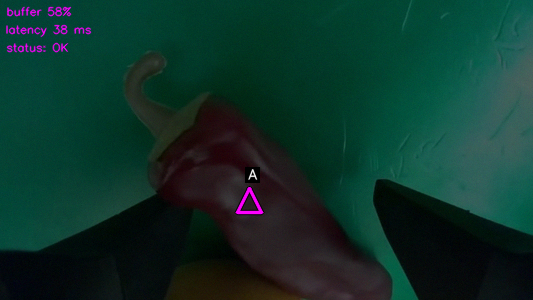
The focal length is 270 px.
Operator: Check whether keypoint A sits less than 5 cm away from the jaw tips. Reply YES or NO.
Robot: YES
